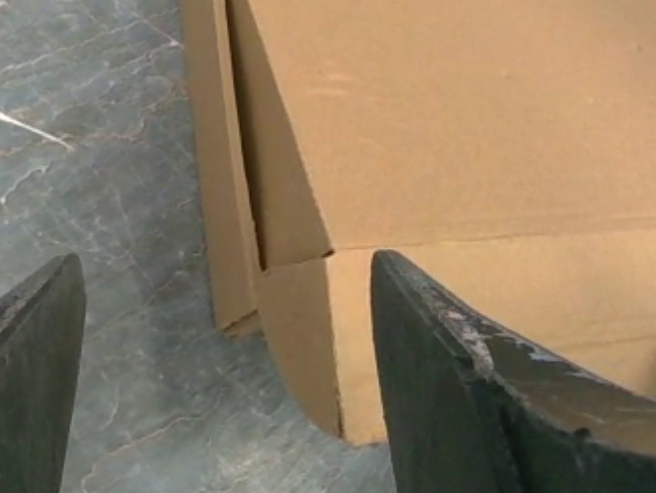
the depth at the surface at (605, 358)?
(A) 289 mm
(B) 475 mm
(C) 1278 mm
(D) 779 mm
A
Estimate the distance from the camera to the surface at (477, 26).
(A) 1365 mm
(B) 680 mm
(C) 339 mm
C
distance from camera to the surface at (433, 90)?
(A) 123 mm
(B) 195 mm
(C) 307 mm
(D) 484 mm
C
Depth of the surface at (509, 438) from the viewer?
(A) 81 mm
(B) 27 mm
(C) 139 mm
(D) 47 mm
A
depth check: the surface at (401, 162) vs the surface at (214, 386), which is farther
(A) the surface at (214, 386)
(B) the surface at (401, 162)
A
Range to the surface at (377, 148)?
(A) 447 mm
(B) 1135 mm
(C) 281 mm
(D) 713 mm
C
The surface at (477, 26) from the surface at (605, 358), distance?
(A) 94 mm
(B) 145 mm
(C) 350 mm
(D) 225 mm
B
